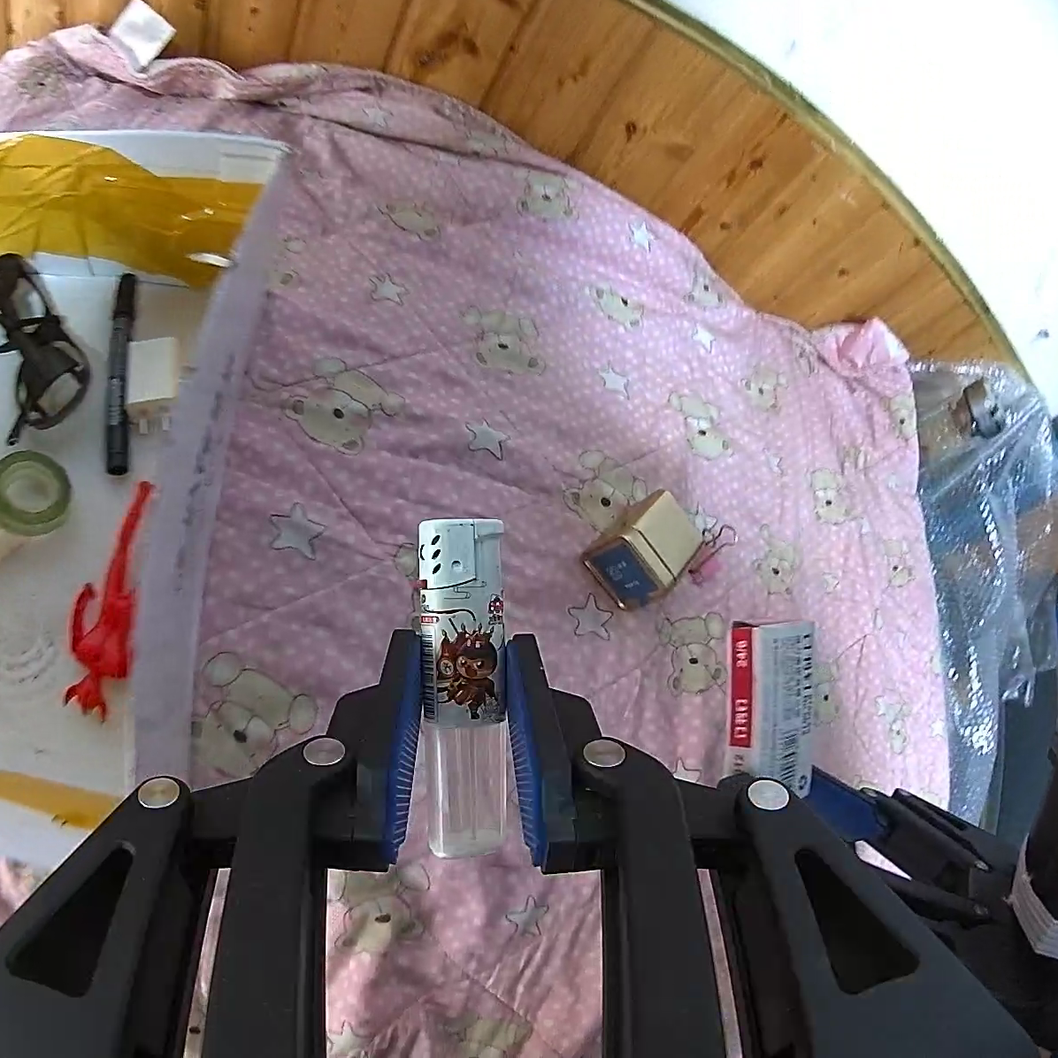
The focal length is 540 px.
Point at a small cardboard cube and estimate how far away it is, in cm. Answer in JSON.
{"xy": [644, 550], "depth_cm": 29.2}
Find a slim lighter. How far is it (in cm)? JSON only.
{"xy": [463, 661], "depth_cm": 11.6}
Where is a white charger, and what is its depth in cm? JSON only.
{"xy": [157, 387], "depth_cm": 25.2}
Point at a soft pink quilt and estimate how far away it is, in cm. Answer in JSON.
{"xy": [507, 333], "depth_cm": 37.2}
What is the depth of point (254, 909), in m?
0.048
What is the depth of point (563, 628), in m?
0.308
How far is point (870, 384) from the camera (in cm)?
49.6
